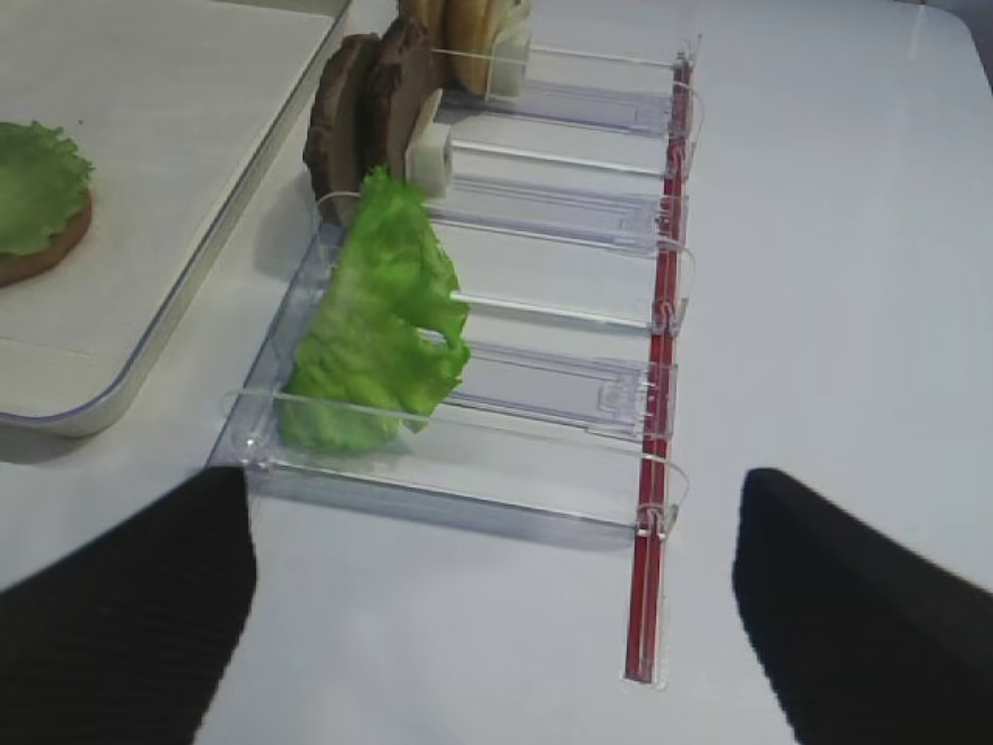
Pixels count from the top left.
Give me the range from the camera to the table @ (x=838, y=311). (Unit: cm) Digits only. 38.2
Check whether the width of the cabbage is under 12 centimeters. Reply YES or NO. YES
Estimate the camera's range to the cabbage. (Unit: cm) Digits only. 29.1
